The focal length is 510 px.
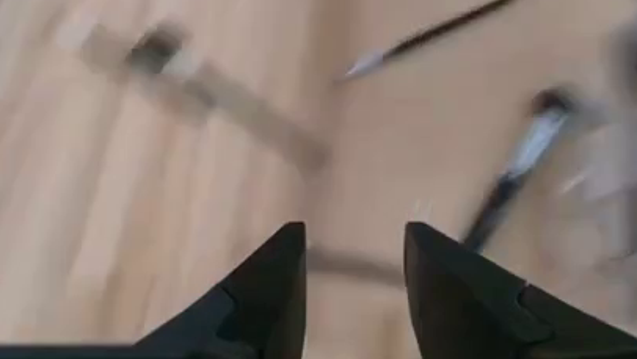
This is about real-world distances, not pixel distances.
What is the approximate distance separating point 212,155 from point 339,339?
0.13 metres

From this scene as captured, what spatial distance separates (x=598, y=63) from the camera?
12.84 inches

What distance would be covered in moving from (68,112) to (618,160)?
0.34 m

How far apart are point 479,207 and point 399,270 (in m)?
0.06

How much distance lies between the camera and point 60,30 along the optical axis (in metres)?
0.34

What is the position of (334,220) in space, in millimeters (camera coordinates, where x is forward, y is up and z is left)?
(290, -23, -9)

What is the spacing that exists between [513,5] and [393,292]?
0.703 feet

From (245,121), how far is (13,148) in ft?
0.48

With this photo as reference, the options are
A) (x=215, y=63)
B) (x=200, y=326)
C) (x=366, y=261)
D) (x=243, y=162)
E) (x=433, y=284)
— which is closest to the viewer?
(x=200, y=326)

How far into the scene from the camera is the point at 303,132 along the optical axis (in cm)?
31.1

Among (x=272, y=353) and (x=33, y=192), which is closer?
(x=272, y=353)

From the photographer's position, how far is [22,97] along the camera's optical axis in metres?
0.33

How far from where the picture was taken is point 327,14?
1.131ft

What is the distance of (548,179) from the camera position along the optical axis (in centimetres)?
29.7

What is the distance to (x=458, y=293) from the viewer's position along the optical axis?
76mm

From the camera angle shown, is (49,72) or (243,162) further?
(49,72)

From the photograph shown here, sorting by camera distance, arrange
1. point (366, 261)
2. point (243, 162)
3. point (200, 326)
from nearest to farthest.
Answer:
1. point (200, 326)
2. point (366, 261)
3. point (243, 162)

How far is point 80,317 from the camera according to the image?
10.76 inches

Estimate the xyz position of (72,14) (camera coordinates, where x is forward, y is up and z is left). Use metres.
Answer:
(0.349, 0.116, 0.173)

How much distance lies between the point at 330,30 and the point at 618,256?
0.22 meters

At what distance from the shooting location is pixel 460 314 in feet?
0.25

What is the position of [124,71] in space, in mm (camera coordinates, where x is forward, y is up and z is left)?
(331, 71, 128)

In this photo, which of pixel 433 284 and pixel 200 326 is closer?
pixel 200 326
